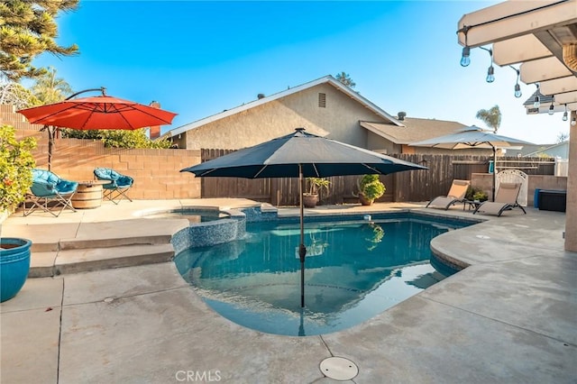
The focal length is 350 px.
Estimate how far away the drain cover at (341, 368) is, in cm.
245.9
